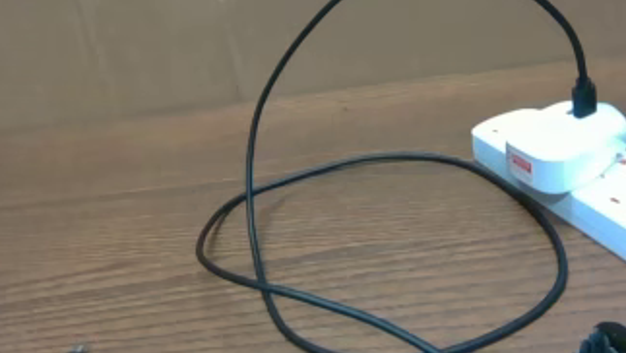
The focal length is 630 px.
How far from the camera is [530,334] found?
13.08 inches

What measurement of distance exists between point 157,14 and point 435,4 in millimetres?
274

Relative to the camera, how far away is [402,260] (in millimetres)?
396

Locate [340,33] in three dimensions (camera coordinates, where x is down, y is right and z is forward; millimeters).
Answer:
(-140, 26, 611)

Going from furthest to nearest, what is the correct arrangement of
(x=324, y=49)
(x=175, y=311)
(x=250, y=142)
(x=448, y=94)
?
(x=324, y=49) > (x=448, y=94) > (x=250, y=142) > (x=175, y=311)

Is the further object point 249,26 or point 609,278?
point 249,26

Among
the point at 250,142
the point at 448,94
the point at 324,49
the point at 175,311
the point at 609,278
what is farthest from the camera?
the point at 324,49

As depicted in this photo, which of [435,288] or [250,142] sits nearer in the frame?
[435,288]

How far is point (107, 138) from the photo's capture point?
2.086ft

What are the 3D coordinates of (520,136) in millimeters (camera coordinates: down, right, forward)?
(-25, 128, 397)

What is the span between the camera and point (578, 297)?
348mm

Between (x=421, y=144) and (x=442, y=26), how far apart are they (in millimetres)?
149

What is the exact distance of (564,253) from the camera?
0.376 metres

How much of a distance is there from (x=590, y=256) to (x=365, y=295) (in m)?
0.130

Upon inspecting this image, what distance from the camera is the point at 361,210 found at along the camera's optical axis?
450 mm

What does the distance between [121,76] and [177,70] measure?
6.4cm

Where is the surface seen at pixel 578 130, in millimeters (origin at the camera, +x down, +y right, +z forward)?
(-28, 157, 379)

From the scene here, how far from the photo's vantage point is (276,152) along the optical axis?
1.793 feet

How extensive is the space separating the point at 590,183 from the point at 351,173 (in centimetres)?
17.3

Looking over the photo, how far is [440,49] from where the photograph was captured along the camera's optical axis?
2.000ft

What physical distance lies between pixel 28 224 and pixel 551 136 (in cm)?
40.5

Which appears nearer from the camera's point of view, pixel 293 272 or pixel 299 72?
pixel 293 272

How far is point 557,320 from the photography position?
0.336 meters
